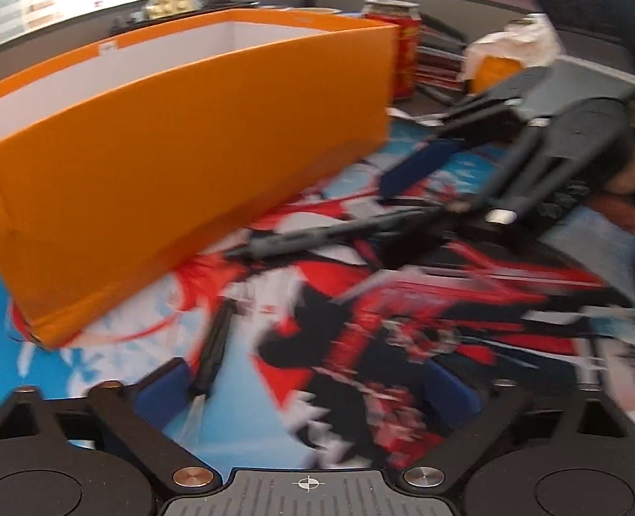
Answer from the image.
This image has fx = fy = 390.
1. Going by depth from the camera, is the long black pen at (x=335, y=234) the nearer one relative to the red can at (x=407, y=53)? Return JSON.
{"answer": true}
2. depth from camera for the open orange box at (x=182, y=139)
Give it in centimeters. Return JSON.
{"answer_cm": 16.7}
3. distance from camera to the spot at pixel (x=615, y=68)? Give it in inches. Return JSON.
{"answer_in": 5.6}
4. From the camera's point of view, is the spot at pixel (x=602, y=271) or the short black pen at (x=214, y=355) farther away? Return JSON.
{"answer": "spot at pixel (x=602, y=271)"}
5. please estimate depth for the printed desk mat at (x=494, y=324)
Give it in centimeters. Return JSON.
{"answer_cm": 18.1}
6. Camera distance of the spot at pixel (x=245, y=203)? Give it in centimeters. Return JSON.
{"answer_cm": 21.9}
